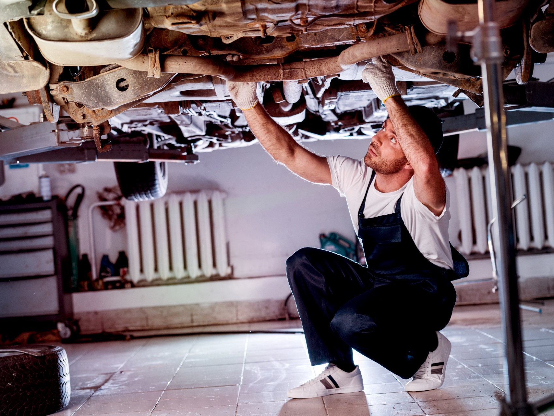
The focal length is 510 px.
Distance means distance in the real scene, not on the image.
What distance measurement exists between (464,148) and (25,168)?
3.98 metres

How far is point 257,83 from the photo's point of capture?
2.11 meters

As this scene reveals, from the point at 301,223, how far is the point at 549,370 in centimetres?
267

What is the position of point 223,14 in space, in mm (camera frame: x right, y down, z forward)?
(-157, -573, 1500)

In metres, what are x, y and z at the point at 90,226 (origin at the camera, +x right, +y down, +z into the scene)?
(-1.64, 0.17, 4.45)

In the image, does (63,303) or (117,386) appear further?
(63,303)

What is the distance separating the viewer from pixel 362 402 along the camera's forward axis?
1.87 m

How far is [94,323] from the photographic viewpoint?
4.41 meters

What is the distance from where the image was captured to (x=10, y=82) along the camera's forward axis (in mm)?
1778

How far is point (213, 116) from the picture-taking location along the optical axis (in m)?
2.76

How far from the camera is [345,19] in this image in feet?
5.20

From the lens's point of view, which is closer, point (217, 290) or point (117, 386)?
point (117, 386)

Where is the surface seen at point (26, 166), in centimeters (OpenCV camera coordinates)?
(-218, -36, 442)

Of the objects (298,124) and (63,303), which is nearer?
(298,124)

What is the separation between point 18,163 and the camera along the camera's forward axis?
296 centimetres

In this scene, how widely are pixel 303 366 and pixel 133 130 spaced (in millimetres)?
1710

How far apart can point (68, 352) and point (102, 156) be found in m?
1.56

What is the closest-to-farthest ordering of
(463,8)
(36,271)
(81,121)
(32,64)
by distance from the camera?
1. (463,8)
2. (32,64)
3. (81,121)
4. (36,271)

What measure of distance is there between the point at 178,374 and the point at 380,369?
1.04 meters

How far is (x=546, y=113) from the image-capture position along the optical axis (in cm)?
290

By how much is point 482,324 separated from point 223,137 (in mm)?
2202

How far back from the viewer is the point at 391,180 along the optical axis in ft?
6.78

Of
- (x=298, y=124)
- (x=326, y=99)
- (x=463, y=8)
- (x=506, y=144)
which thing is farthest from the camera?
(x=298, y=124)
